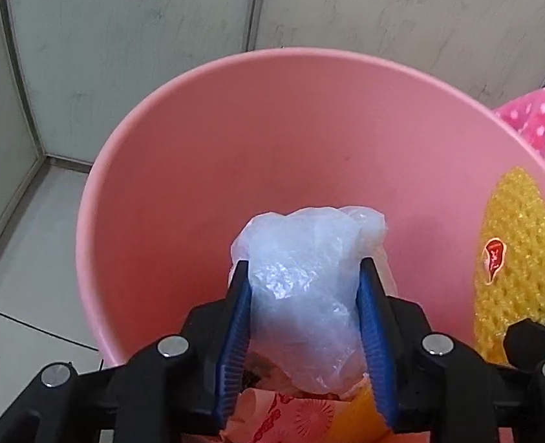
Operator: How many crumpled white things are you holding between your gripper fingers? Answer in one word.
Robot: One
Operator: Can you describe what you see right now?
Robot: My black gripper is holding a crumpled, translucent white plastic bag or wrapper over a round container with other wrappers inside, next to a light tiled surface.
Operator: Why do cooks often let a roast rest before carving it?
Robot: Resting lets the juices settle back through the meat, so less runs out when it is cut.
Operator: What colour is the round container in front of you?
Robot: The round container is pink.
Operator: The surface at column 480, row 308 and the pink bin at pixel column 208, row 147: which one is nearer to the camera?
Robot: the surface at column 480, row 308
